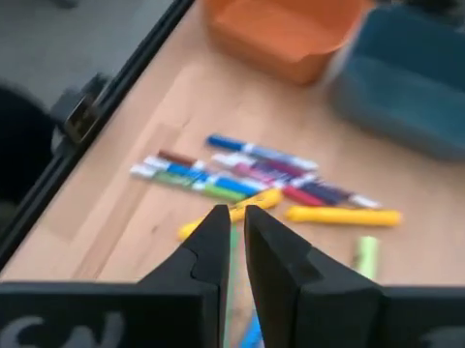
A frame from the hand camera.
The gripper won't move. Which way, right or left in this image, does the yellow marker at [328, 216] have to travel to get in line with it?
Left
To back the gripper away from the pale green marker at [365, 260] along the image's horizontal axis, should it move left or right?
Left
